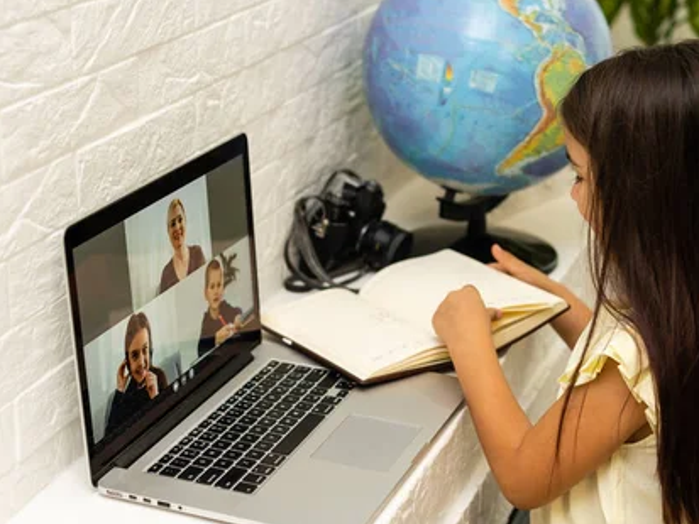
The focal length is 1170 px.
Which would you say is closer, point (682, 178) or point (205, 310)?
point (682, 178)

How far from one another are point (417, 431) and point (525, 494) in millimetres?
135

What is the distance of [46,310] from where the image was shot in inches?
44.7

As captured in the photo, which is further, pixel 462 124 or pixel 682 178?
pixel 462 124

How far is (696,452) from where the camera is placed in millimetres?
1112

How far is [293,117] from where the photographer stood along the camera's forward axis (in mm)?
1564

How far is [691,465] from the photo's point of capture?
1.12 m

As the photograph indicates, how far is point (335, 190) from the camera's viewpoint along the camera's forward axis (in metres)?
1.62

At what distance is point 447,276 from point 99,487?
1.80 ft

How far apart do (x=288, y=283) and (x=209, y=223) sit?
0.32 metres

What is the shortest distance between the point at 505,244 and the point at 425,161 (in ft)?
0.69

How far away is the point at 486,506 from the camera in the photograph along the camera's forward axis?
1.41m

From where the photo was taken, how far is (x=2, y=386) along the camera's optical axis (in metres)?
1.09

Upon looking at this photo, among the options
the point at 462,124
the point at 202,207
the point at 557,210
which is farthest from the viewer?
the point at 557,210

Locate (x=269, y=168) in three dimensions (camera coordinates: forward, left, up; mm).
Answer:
(1520, 103, 122)

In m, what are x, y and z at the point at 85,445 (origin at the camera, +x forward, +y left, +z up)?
(1.14, 0.25, -0.18)

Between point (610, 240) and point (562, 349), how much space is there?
0.64 metres

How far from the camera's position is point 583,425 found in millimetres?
1116

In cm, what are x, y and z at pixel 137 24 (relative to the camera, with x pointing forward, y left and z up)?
(122, 22, 25)

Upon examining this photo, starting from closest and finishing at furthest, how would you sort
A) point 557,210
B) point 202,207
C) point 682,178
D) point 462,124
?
1. point 682,178
2. point 202,207
3. point 462,124
4. point 557,210

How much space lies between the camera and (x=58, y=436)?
118 centimetres

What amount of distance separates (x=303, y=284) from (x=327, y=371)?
0.25m
